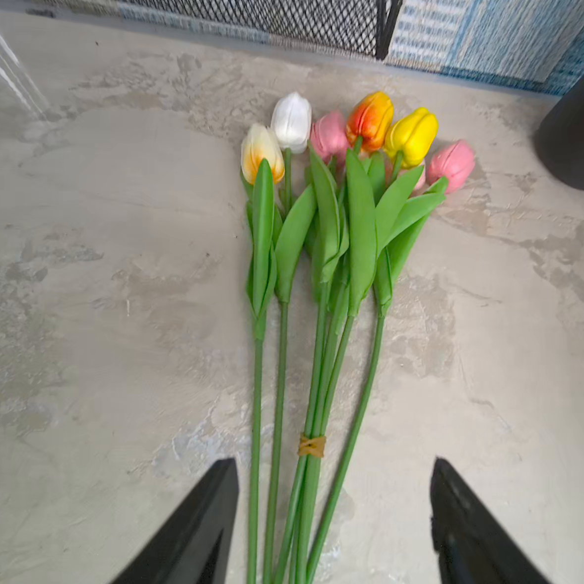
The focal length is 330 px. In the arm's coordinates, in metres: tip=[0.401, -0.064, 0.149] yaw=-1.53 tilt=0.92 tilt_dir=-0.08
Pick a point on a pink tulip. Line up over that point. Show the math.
Pink tulip: pixel (327, 137)
Going straight down, the gripper lands at: (299, 469)
Error right in the picture ≈ 0.014 m
Error up in the picture ≈ 0.224 m
Picture right, in the arm's axes = (cos(yaw), sin(yaw)) = (cos(-1.53), sin(-1.53)) = (0.041, -0.999)
Picture up, in the arm's axes = (-sin(yaw), cos(yaw)) = (0.999, 0.041)
Move = error right * picture right + error up * picture up = 0.014 * (0.041, -0.999) + 0.224 * (0.999, 0.041) = (0.224, -0.005) m
Target = tip + move = (0.401, -0.064) + (0.224, -0.005) = (0.625, -0.069) m
Length of the move = sqrt(0.224^2 + (-0.005)^2) = 0.224 m
Lined up before moving (within 0.02 m)? 0.224 >= 0.02, so no
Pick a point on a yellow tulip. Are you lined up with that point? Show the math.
Yellow tulip: pixel (410, 137)
Going straight down, the gripper lands at: (299, 469)
Error right in the picture ≈ 0.071 m
Error up in the picture ≈ 0.203 m
Picture right, in the arm's axes = (cos(yaw), sin(yaw)) = (cos(-1.53), sin(-1.53)) = (0.041, -0.999)
Picture up, in the arm's axes = (-sin(yaw), cos(yaw)) = (0.999, 0.041)
Move = error right * picture right + error up * picture up = 0.071 * (0.041, -0.999) + 0.203 * (0.999, 0.041) = (0.206, -0.063) m
Target = tip + move = (0.401, -0.064) + (0.206, -0.063) = (0.607, -0.127) m
Length of the move = sqrt(0.206^2 + (-0.063)^2) = 0.215 m
Lined up (within 0.02 m)? 0.215 >= 0.02, so no
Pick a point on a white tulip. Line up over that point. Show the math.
White tulip: pixel (291, 125)
Going straight down, the gripper lands at: (299, 469)
Error right in the picture ≈ -0.014 m
Error up in the picture ≈ 0.234 m
Picture right, in the arm's axes = (cos(yaw), sin(yaw)) = (cos(-1.53), sin(-1.53)) = (0.041, -0.999)
Picture up, in the arm's axes = (-sin(yaw), cos(yaw)) = (0.999, 0.041)
Move = error right * picture right + error up * picture up = -0.014 * (0.041, -0.999) + 0.234 * (0.999, 0.041) = (0.233, 0.024) m
Target = tip + move = (0.401, -0.064) + (0.233, 0.024) = (0.634, -0.040) m
Length of the move = sqrt(0.233^2 + 0.024^2) = 0.234 m
Lined up before moving (within 0.02 m)? 0.234 >= 0.02, so no
